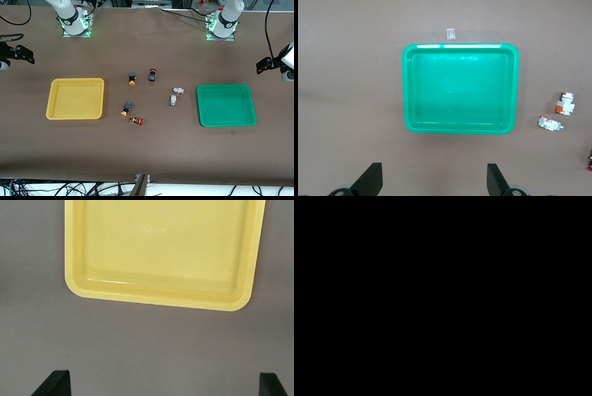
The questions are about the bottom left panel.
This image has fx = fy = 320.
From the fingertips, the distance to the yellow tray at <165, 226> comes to 0.429 m.
